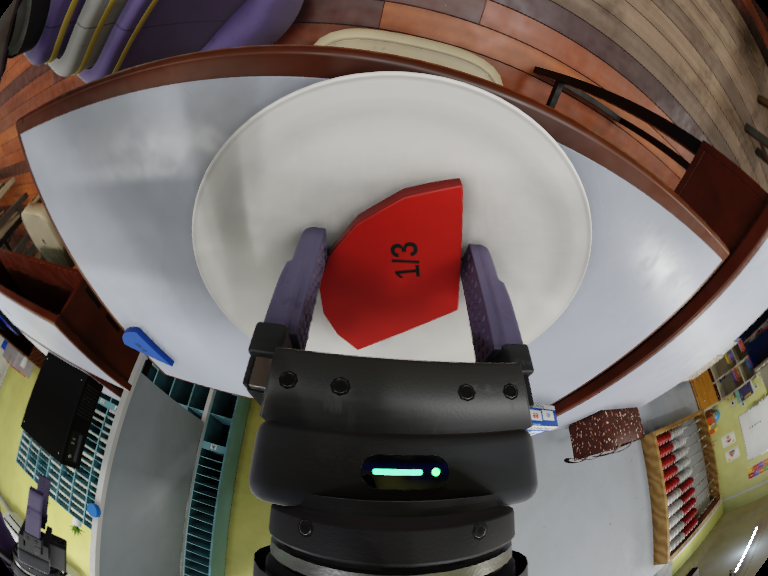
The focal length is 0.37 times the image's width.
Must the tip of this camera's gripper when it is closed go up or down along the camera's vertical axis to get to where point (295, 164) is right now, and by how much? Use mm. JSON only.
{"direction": "up", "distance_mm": 27}

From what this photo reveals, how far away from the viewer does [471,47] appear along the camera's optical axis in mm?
545

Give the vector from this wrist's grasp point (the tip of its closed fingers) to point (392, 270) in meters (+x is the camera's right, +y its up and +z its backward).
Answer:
(-0.002, -0.010, 0.000)

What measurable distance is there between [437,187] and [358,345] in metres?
0.117

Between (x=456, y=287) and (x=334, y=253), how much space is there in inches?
2.39

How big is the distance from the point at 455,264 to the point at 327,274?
60mm

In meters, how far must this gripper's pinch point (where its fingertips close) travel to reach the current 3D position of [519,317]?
0.088

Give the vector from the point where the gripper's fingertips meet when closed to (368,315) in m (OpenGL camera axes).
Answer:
(-0.014, -0.033, -0.026)

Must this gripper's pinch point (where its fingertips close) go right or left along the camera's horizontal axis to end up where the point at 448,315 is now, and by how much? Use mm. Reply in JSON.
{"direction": "right", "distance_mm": 33}

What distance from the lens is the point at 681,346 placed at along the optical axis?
0.231m

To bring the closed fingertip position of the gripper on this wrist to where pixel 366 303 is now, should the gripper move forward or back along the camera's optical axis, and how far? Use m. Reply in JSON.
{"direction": "forward", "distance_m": 0.018}

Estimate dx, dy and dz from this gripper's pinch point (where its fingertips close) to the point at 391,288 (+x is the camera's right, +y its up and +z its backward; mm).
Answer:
(-2, -19, -9)

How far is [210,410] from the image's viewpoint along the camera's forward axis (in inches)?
56.43

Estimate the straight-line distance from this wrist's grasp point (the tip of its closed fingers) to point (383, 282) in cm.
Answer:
1.8

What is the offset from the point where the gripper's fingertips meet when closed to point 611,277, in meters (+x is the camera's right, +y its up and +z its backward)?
(0.144, -0.011, -0.015)

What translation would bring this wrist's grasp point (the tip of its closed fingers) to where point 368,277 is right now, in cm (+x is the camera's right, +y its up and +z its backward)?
(-1.3, -1.3, -0.4)

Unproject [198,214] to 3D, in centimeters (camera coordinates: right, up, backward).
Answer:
(-7.8, 3.1, -9.9)

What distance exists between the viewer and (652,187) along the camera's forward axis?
0.308 feet

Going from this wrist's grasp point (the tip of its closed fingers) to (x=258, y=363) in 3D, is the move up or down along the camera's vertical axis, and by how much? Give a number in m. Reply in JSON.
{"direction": "down", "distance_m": 0.040}

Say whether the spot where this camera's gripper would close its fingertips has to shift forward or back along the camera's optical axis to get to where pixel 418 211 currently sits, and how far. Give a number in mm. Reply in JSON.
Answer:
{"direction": "back", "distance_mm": 25}
